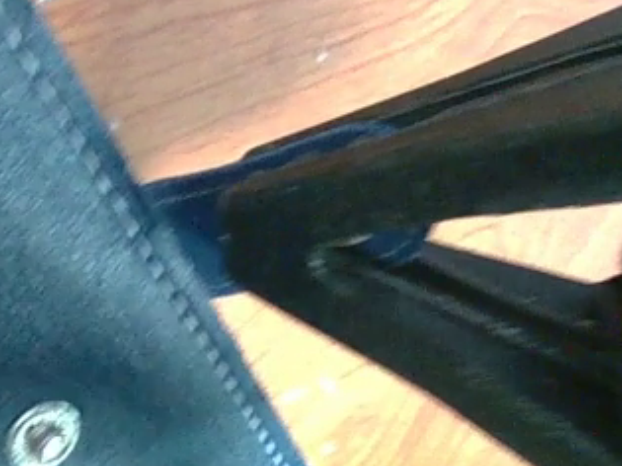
Query: How much more depth does pixel (431, 79) have than pixel (8, 216)?
(A) 23.6 centimetres
(B) 10.0 centimetres
(C) 36.1 centimetres
(D) 15.4 centimetres
Result: D
